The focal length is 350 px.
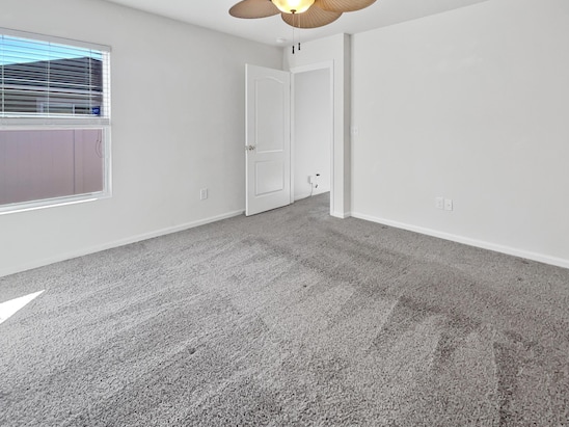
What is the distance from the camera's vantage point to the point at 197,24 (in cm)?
408

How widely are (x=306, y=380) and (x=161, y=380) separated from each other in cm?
71

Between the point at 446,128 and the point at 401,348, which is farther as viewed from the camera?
the point at 446,128

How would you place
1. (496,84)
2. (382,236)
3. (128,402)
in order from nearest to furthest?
(128,402) → (496,84) → (382,236)

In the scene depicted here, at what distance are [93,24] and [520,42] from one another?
3.90 metres

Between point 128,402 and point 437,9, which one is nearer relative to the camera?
point 128,402

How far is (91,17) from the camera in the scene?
3323mm

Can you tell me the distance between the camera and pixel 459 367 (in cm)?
179

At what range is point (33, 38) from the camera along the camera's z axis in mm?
3023

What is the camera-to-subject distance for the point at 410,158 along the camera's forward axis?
13.3ft

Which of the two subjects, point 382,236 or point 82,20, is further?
point 382,236

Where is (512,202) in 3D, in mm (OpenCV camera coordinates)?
(2183, -109, 3288)

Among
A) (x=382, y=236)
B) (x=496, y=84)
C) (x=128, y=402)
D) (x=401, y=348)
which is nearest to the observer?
(x=128, y=402)

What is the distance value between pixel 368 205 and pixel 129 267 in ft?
9.52

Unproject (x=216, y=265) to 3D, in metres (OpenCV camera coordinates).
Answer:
(-0.61, 0.47, 3.23)

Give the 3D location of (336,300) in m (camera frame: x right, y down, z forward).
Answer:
(0.38, 0.63, 2.53)

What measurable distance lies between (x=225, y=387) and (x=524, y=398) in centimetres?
138

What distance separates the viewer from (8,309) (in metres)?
2.51

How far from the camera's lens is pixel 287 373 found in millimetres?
1791

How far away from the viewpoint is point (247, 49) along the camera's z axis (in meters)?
4.73

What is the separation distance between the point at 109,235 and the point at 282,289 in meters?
2.06

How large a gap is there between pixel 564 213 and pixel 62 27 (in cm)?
468

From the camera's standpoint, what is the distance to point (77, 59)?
330cm
